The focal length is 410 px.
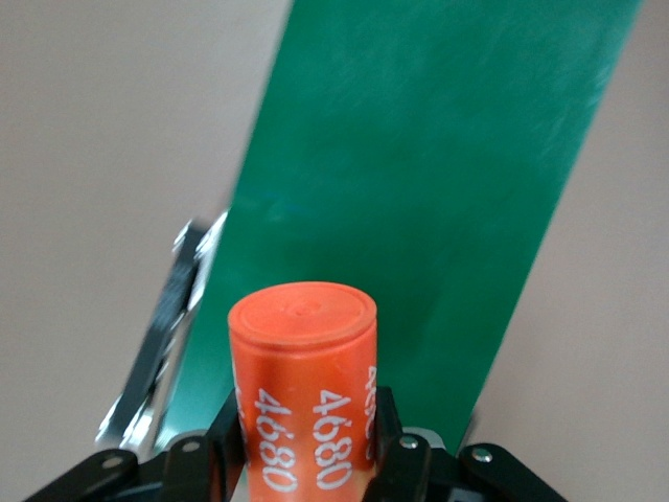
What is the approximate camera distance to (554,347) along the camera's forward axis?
27.5cm

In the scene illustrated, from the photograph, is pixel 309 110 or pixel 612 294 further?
pixel 612 294

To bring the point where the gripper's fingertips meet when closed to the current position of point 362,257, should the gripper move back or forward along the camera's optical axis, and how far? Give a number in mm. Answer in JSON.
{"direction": "forward", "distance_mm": 30}

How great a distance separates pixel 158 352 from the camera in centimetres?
21.5

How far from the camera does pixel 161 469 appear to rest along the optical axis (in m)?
0.11

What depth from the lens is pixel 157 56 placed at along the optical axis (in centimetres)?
25.1

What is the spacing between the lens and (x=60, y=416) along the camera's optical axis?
0.28 m

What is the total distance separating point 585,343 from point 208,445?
10.29 inches

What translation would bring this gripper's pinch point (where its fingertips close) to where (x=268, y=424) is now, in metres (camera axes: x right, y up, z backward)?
(-0.010, 0.013, 0.047)

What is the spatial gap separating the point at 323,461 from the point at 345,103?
14.7cm

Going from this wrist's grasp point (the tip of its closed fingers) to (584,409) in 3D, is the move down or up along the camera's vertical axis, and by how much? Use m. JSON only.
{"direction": "down", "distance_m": 0.045}

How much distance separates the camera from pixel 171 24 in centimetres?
24.9

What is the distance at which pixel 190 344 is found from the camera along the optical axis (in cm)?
20.2

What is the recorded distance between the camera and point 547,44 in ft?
0.60

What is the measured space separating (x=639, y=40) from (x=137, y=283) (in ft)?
1.17

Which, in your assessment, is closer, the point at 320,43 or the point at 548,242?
the point at 320,43

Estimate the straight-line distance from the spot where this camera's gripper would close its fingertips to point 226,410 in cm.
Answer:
3.9

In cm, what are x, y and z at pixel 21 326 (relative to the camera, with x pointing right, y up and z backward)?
(-21.4, -4.8, -27.1)

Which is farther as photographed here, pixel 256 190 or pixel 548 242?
pixel 548 242

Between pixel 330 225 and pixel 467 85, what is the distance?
9.0cm

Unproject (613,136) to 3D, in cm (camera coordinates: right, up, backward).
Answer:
(17.8, 7.7, -25.9)

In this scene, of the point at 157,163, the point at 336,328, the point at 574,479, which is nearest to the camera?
the point at 336,328

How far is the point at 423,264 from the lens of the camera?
194mm

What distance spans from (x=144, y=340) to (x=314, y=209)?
0.385 feet

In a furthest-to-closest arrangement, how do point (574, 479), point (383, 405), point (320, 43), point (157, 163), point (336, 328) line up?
point (574, 479), point (157, 163), point (320, 43), point (383, 405), point (336, 328)

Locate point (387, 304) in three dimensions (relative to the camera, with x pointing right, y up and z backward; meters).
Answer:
(0.024, -0.024, -0.197)

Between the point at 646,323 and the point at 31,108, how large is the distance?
42.8 cm
